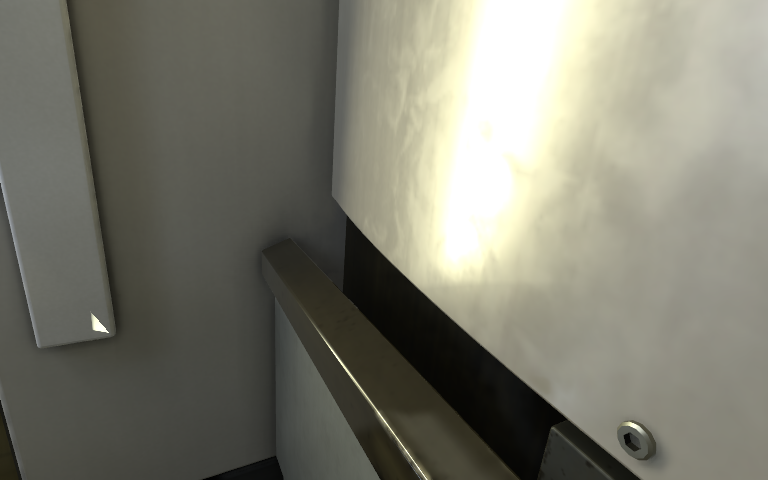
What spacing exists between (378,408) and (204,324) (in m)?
0.293

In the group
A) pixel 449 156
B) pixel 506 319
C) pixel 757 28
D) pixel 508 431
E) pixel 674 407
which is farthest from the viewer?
pixel 508 431

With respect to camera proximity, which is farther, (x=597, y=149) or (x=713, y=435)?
(x=597, y=149)

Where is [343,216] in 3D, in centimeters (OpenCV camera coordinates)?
(-4.7, -2.7, 48.9)

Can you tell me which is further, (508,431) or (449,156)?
(508,431)

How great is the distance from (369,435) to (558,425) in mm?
103

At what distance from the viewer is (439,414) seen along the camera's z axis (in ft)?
0.710

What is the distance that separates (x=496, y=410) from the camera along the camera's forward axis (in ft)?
0.835

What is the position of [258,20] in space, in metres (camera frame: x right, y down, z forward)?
(-0.113, -0.198, 0.383)

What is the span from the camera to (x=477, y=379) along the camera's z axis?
26.8 centimetres

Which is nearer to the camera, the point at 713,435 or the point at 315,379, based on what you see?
the point at 713,435

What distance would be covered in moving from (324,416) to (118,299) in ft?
0.751

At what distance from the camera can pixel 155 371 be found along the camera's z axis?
44.6 centimetres

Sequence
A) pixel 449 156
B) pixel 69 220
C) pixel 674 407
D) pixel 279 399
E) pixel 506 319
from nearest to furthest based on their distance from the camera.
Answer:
pixel 674 407, pixel 506 319, pixel 449 156, pixel 69 220, pixel 279 399

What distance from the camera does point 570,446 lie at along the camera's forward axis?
0.582 ft

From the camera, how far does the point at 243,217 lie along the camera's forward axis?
0.436m

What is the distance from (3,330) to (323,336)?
0.299m

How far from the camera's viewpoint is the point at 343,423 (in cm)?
31.6

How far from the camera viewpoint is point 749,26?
3.73 inches

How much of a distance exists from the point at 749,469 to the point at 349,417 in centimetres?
20.2

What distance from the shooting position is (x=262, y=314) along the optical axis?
1.582 feet

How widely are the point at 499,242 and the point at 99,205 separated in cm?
36.0

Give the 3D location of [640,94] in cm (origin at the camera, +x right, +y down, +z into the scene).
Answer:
(7.1, -4.0, 11.7)
